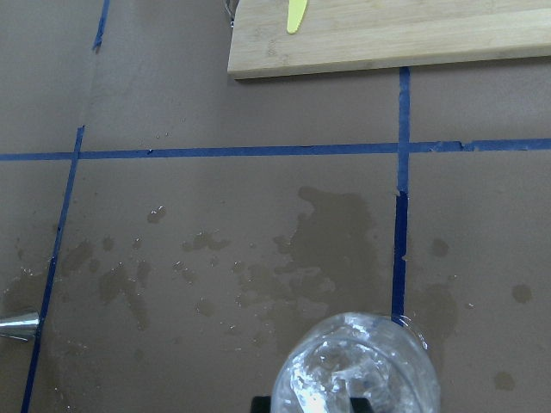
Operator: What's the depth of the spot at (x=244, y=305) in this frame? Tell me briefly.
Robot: The spot at (x=244, y=305) lies at roughly 15.4 inches from the camera.
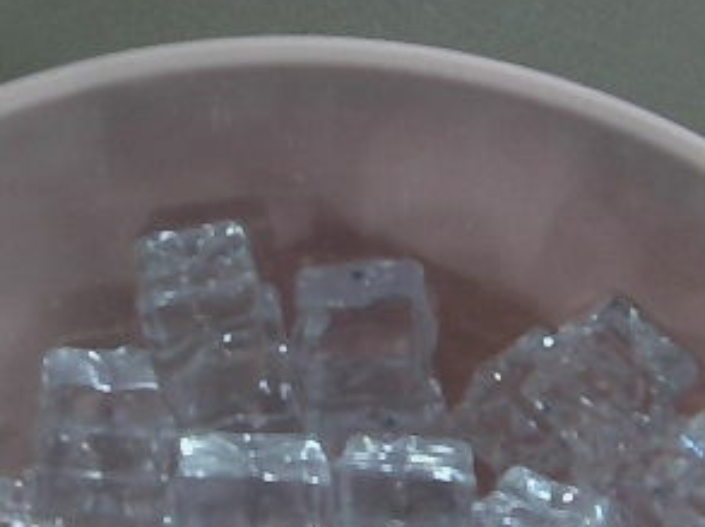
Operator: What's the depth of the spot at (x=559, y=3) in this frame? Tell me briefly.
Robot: The spot at (x=559, y=3) lies at roughly 9.1 inches from the camera.
